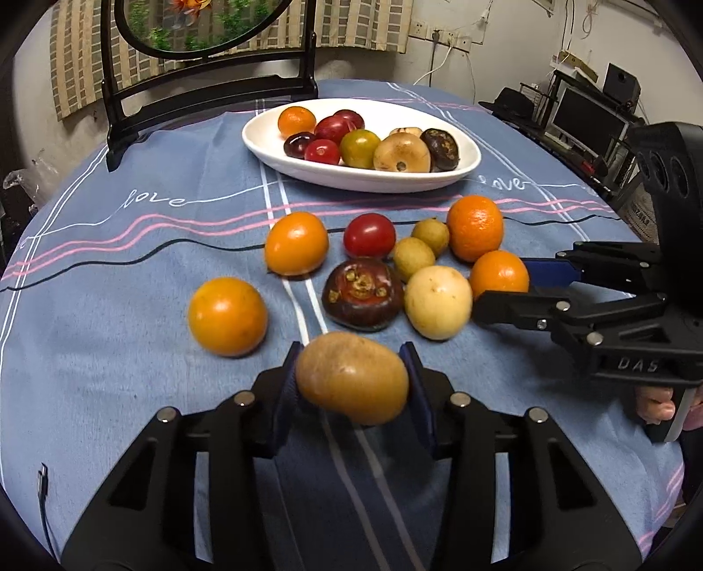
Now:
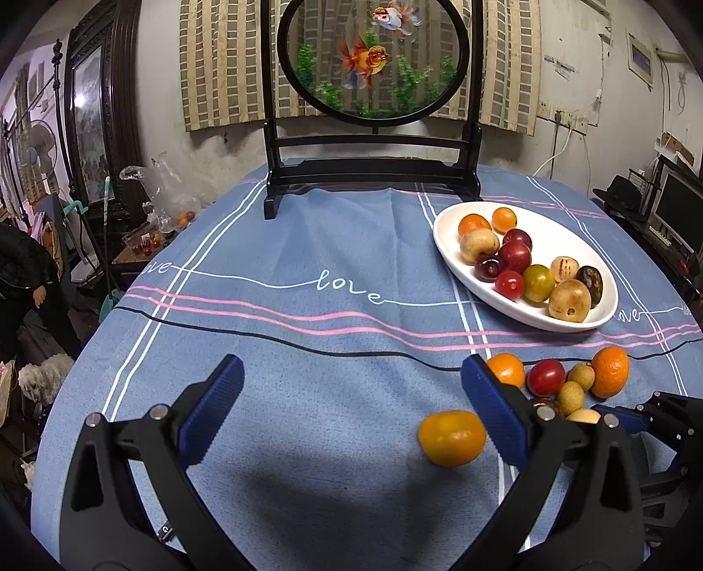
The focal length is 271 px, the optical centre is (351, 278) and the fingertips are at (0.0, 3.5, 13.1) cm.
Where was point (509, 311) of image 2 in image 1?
[321, 178]
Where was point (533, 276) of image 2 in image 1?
[350, 140]
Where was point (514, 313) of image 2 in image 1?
[327, 179]
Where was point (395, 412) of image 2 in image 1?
[180, 304]
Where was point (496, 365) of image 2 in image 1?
[283, 226]
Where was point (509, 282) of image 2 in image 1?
[317, 150]
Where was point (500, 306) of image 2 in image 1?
[310, 176]
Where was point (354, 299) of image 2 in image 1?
[154, 207]
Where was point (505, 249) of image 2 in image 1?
[321, 125]
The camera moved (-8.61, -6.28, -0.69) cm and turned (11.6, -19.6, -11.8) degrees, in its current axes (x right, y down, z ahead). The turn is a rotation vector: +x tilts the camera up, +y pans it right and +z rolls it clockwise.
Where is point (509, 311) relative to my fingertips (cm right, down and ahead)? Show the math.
Match in image 1: (321, 178)
Lens distortion: too large to triangulate
Depth by eye ≈ 20.3 cm
Right of the camera ≈ 13.5 cm
Down from the camera ≈ 2.8 cm
From the fingertips = (right, down, depth) - fingertips = (13.5, 2.8, 20.3) - (0.0, 3.5, 13.1) = (13.5, -0.7, 7.2) cm
Between the fingers? no
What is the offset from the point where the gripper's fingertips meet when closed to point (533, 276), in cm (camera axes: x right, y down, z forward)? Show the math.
Match in image 1: (350, 140)
Lens distortion: too large to triangulate
Depth by eye ≈ 22.0 cm
Right of the camera ≈ 17.7 cm
Down from the camera ≈ -0.2 cm
From the fingertips = (right, down, depth) - fingertips = (17.7, -0.2, 22.0) - (0.0, 3.5, 13.1) = (17.7, -3.7, 8.9) cm
Between the fingers? no
